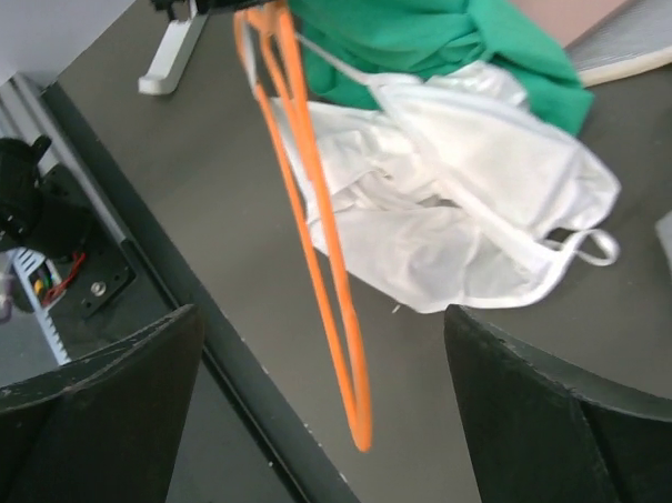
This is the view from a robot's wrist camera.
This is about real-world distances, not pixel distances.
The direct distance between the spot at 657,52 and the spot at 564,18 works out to seventy-six millimetres.
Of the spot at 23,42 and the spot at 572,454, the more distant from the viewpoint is the spot at 23,42.
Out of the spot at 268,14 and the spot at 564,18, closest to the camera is the spot at 268,14.
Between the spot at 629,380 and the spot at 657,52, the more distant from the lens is the spot at 657,52.
